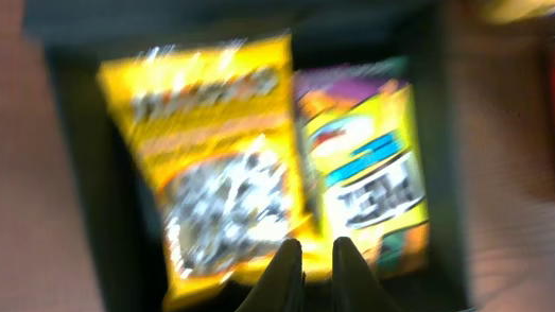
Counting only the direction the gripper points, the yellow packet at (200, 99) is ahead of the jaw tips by 0.133 metres.
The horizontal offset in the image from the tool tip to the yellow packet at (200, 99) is 0.071 metres to the left.
